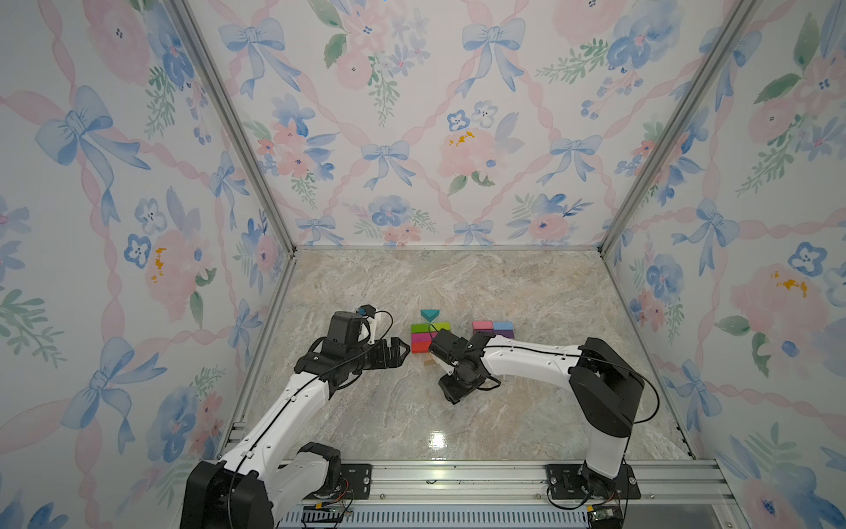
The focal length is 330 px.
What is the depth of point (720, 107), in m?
0.784
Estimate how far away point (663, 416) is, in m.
0.860
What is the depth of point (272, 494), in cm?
48.9
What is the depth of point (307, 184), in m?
1.066
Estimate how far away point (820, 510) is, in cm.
57.6
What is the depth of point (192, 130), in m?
0.765
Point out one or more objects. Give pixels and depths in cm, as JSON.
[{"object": "teal triangle block", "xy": [429, 315], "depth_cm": 102.3}, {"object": "green circuit board", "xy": [608, 514], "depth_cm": 74.4}]
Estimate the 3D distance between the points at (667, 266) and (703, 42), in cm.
55.2
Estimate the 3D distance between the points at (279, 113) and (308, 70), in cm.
14.5
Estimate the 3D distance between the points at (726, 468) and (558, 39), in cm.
106.9
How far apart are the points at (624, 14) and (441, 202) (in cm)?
63.7
